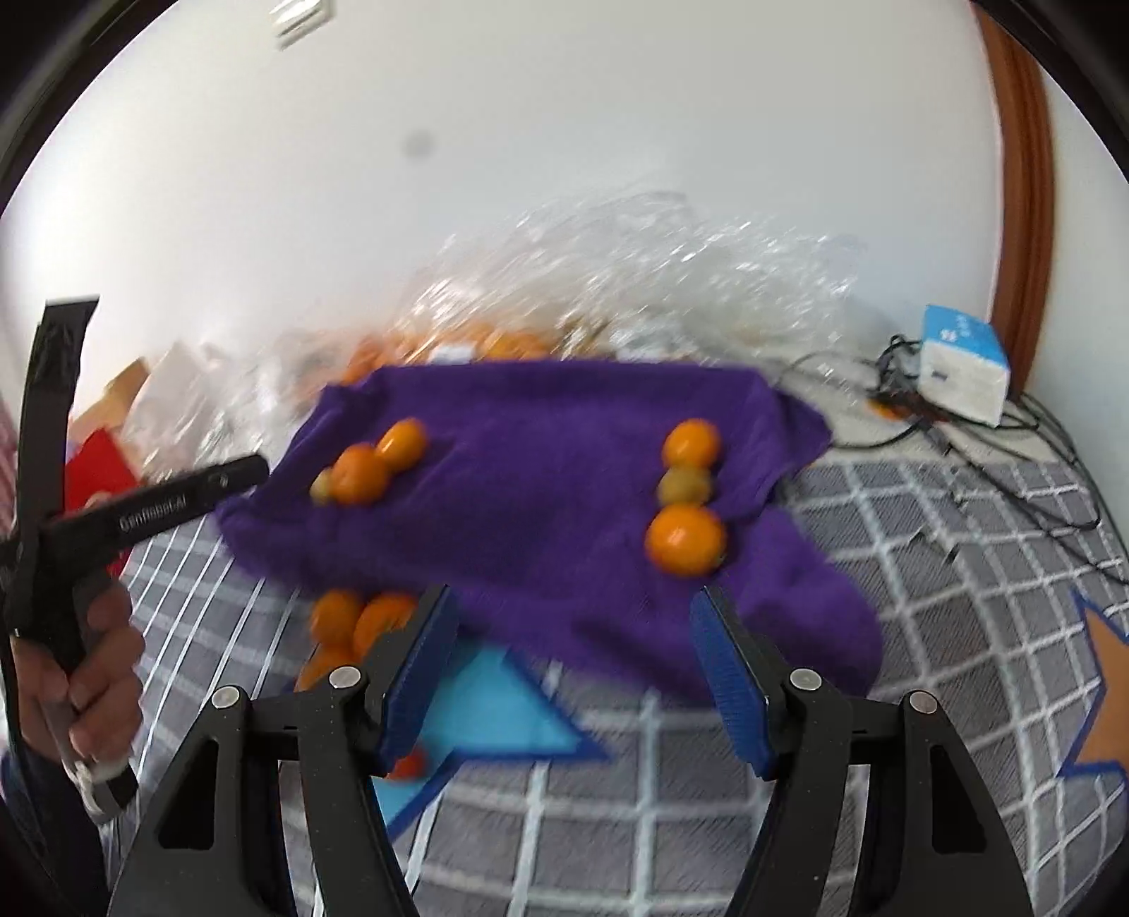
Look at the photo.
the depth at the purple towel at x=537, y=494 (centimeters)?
Estimated at 26.1 centimeters.
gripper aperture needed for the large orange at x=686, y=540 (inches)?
1.5 inches or so.
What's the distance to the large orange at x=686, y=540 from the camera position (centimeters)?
18.7 centimeters from the camera.
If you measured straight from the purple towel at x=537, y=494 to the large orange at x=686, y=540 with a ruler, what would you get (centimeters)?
Straight line: 10.4 centimeters.
